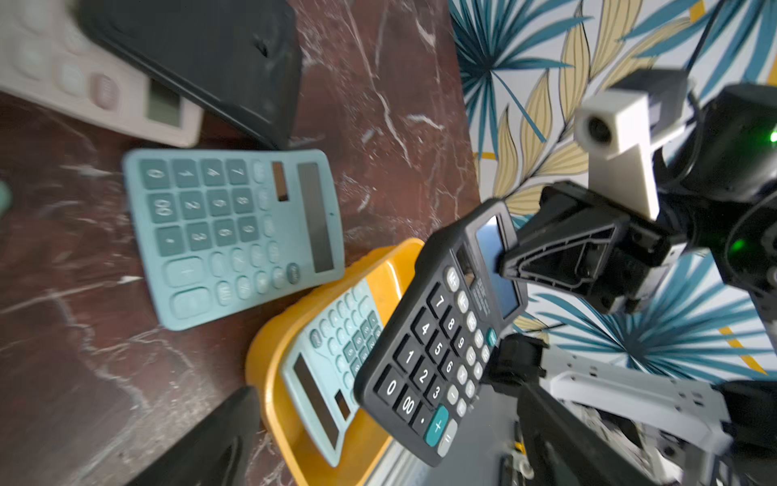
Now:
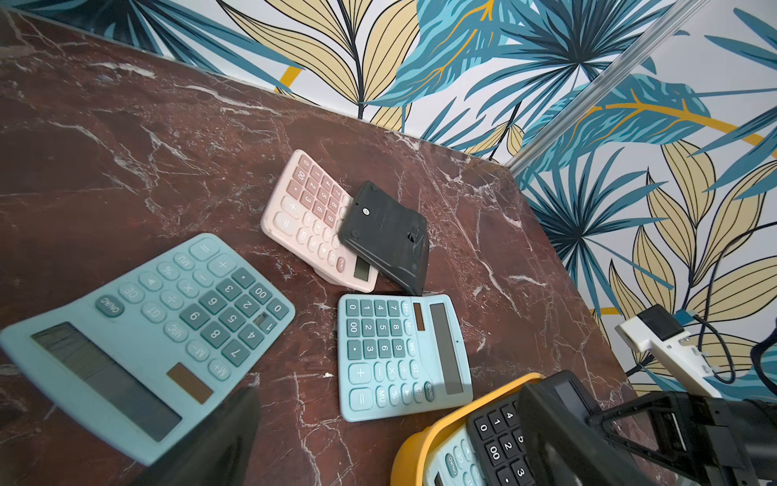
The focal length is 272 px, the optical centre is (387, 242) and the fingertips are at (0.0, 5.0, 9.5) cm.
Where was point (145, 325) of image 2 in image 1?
out of view
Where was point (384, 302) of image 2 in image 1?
[220, 163]
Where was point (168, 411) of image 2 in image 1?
out of view
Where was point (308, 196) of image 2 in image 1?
out of view
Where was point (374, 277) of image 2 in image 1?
[194, 119]
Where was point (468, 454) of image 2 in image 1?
[335, 321]
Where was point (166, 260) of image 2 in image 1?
out of view
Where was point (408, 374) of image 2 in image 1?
[265, 259]
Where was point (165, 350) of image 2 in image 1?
out of view
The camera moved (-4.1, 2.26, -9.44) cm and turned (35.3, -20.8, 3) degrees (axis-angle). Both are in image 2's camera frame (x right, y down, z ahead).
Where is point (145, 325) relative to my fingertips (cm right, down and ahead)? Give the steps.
Match in image 1: out of view, so can't triangulate
Depth ≈ 20.3 cm
Right of the camera ≈ -18.1 cm
Down from the camera ≈ 5.8 cm
From the fingertips = (right, down, depth) - fingertips = (-18.1, 5.8, 20.3) - (0.0, 5.0, 9.5) = (-18.1, 0.8, 10.8) cm
Between the fingers? no
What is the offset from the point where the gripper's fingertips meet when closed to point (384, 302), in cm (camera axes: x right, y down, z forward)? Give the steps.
Match in image 1: (220, 163)
Lens distortion: small
With the camera's turn undone = (220, 163) rotated by (-35.3, 20.8, -3) degrees = (336, 343)
Disparity in x = 336 - 384 = -48 px
Pixels from centre = 336 - 387 = -51 px
Depth = (focal length × move right - pixels from centre × move ahead) / disparity = (272 × (-4.1) - (-51) × (-9.44)) / (-48) = (-1115.2 - 481.44) / (-48) = -1596.64 / (-48) = 33.3 cm
Right of the camera ≈ -0.4 cm
Down from the camera ≈ 6.9 cm
From the fingertips = (right, down, depth) - fingertips = (-0.4, 6.9, 33.3) - (0.0, 5.0, 9.5) = (-0.4, 1.9, 23.8) cm
Between the fingers? no
